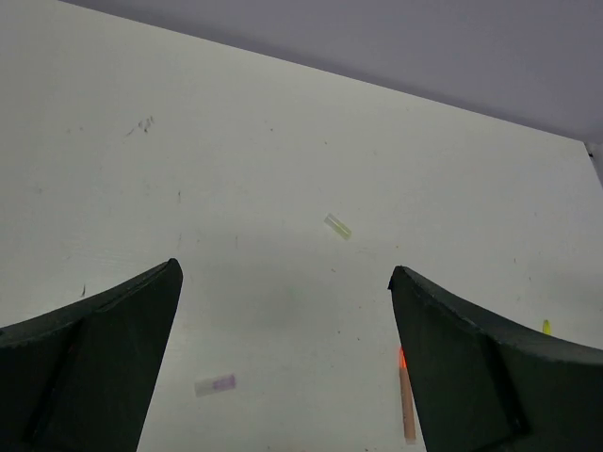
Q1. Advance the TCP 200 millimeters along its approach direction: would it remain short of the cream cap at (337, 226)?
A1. Yes.

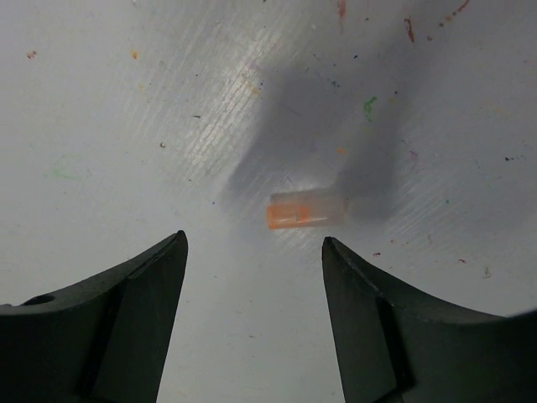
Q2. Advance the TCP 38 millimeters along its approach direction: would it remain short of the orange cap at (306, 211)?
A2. No.

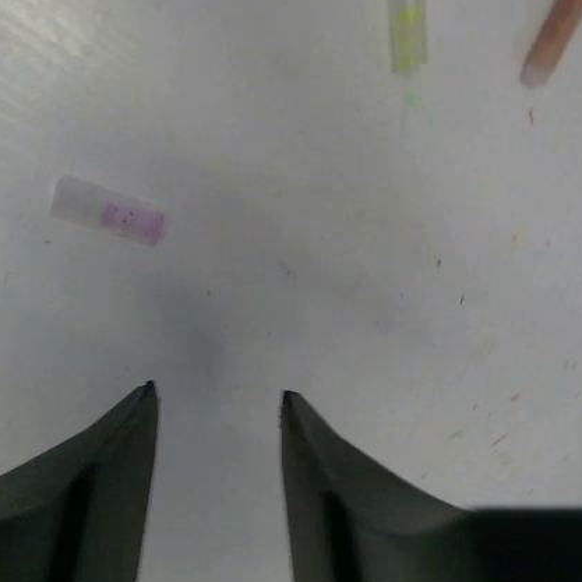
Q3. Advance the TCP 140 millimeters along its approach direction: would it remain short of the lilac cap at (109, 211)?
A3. No.

